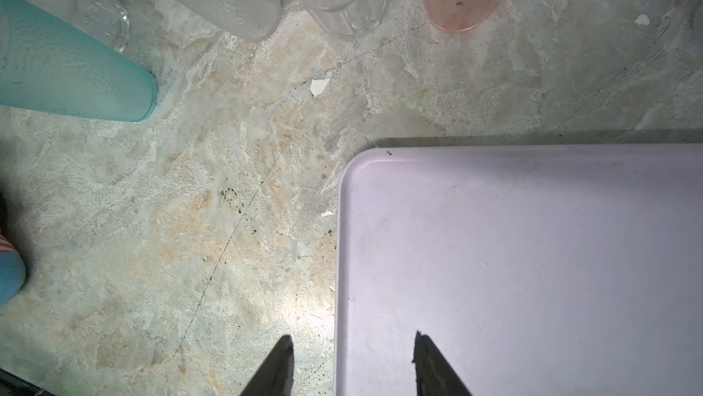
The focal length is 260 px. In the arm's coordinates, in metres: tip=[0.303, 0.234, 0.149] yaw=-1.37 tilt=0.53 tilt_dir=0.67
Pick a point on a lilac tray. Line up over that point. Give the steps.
Lilac tray: at (540, 254)
Spot straight below the gripper: (389, 261)
Offset right in the image ≈ 0.115 m
Offset up in the image ≈ 0.011 m
Image right, in the arm's axes = (cos(yaw), sin(yaw)) = (cos(-1.37), sin(-1.37)) = (0.199, -0.980)
Image up, in the arm's axes = (-sin(yaw), cos(yaw)) = (0.980, 0.199)
Move = offset right × image right + offset up × image up = 0.115 × (0.199, -0.980) + 0.011 × (0.980, 0.199) = (0.034, -0.111) m
Goal = tip + move = (0.303, 0.234) + (0.034, -0.111) = (0.337, 0.123) m
Distance to move = √(0.034² + (-0.111)²) = 0.116 m
Lined up already (within 0.02 m)? 0.116 ≥ 0.02, so no
